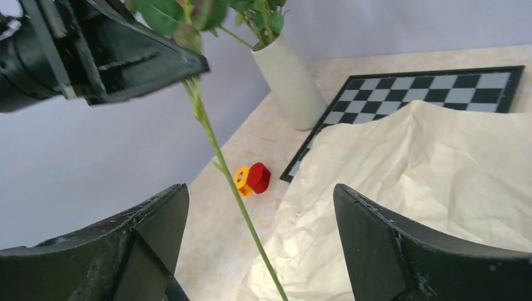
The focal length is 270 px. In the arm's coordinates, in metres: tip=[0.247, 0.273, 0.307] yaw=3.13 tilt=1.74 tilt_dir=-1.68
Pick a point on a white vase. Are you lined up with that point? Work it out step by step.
White vase: at (287, 75)
Spot straight below the gripper: below the picture
Error right in the picture: about -0.016 m
Error up in the picture: about 0.426 m
Picture right, in the arm's axes = (cos(yaw), sin(yaw)) = (cos(3.13), sin(3.13)) = (-1.000, 0.012)
Picture up, in the arm's axes = (-sin(yaw), cos(yaw)) = (-0.012, -1.000)
Move = error right * picture right + error up * picture up = -0.016 * (-1.000, 0.012) + 0.426 * (-0.012, -1.000) = (0.011, -0.426) m
Goal = tip + move = (0.247, 0.273) + (0.011, -0.426) = (0.258, -0.153) m
Distance to move = sqrt(0.011^2 + (-0.426)^2) = 0.426 m
Lined up (within 0.02 m)? 0.426 >= 0.02, so no
